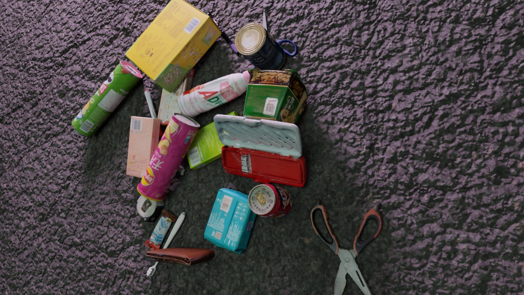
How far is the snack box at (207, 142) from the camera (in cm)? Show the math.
Edges: (188, 162), (223, 145)
True size parallel to the image plane: about 9.5 cm
Size in the image = sqrt((223 - 188)^2 + (162 - 145)^2) = 39 px
Focal length: about 380 px
Distance from the camera = focal length * true size / size in the image = 380 * 9.5 / 39 = 92.6 cm
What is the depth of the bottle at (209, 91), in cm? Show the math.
Edges: (178, 107), (250, 78)
True size parallel to the image plane: about 18.6 cm
Size in the image = sqrt((250 - 178)^2 + (107 - 78)^2) = 78 px
Distance from the camera = focal length * true size / size in the image = 380 * 18.6 / 78 = 90.6 cm
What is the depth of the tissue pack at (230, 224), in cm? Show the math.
Edges: (240, 192), (222, 247)
True size parallel to the image plane: about 12.9 cm
Size in the image = sqrt((240 - 222)^2 + (247 - 192)^2) = 58 px
Distance from the camera = focal length * true size / size in the image = 380 * 12.9 / 58 = 84.5 cm
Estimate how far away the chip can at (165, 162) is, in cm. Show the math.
Edges: (188, 117), (147, 198)
True size parallel to the image plane: about 21.8 cm
Size in the image = sqrt((188 - 147)^2 + (198 - 117)^2) = 91 px
Distance from the camera = focal length * true size / size in the image = 380 * 21.8 / 91 = 91.0 cm
